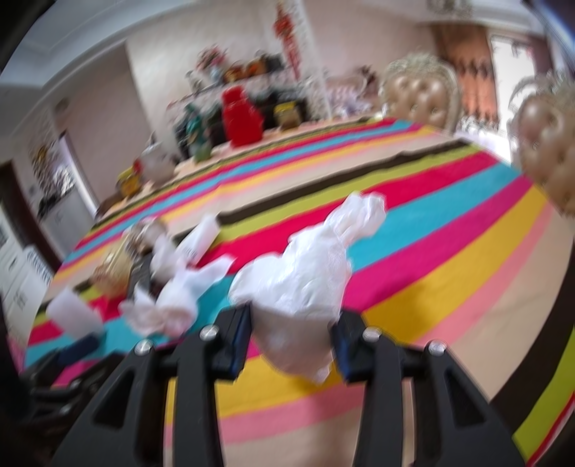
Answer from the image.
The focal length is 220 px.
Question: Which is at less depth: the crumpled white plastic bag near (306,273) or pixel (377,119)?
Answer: the crumpled white plastic bag near (306,273)

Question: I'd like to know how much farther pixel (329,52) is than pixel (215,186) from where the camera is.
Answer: 195 centimeters

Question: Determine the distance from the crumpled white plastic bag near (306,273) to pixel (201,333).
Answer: 5 centimeters

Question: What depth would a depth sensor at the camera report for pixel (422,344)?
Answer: 13 centimeters

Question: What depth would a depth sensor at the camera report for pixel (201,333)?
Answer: 7 centimeters

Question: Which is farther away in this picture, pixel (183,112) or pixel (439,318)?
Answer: pixel (183,112)

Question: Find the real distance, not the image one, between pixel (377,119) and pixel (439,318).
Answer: 79 centimeters

